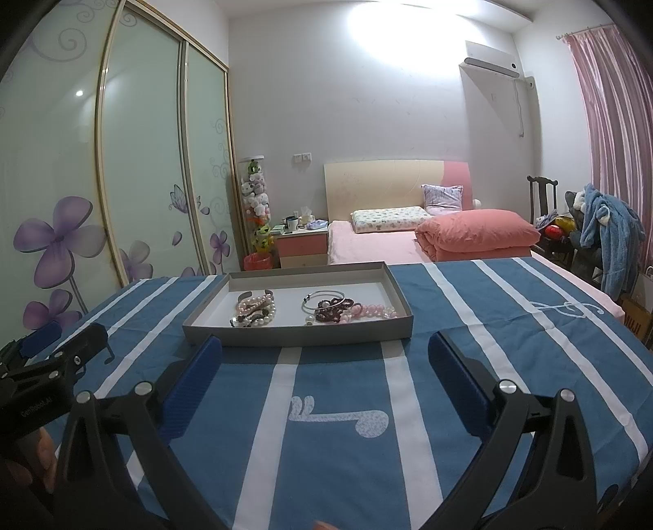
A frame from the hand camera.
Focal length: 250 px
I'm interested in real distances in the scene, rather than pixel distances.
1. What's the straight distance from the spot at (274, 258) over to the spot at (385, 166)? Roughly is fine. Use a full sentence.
Going straight from the spot at (274, 258) to the spot at (385, 166) covers 1.3 m.
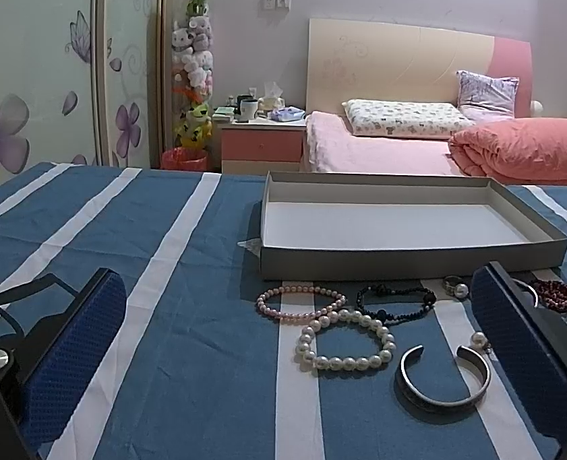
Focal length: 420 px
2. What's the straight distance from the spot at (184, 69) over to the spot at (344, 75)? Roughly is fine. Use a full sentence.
Going straight from the spot at (184, 69) to the spot at (344, 75) covers 0.9 m.
